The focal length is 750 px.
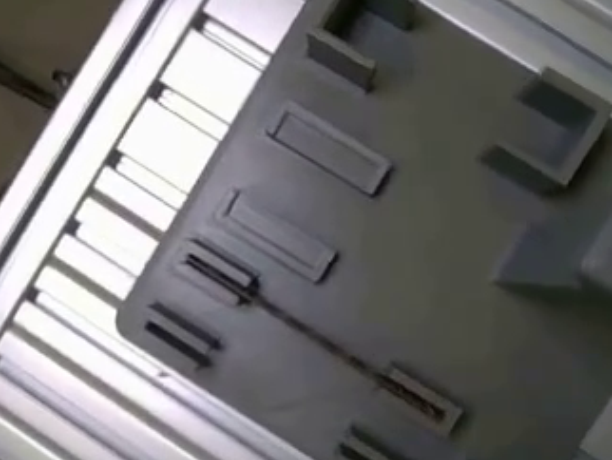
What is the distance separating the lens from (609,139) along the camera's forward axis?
0.359 meters

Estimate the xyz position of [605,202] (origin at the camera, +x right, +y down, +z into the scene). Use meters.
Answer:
(0.136, -0.012, 0.357)

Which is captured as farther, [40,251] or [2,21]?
[2,21]

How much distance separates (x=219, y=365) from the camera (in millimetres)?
355

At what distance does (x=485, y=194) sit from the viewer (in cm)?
35.8

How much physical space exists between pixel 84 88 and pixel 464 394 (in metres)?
0.236

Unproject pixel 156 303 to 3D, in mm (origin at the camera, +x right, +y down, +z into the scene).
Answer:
(-71, 35, 353)

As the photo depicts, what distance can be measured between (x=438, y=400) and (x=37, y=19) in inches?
42.24

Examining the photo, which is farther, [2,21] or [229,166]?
[2,21]

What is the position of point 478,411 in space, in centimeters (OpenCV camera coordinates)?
(8.0, 8.5, 35.3)

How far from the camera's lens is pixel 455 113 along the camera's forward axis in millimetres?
361

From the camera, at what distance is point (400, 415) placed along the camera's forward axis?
1.157 ft

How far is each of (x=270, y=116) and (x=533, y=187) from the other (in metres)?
0.123

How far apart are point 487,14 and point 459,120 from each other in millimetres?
53

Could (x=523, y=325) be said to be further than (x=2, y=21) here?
No

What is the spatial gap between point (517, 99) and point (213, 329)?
0.176 metres

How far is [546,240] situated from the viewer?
0.313 metres

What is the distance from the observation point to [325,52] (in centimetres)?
33.8

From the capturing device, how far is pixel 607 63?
14.42 inches

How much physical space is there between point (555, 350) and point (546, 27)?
150mm

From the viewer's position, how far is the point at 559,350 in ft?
1.163
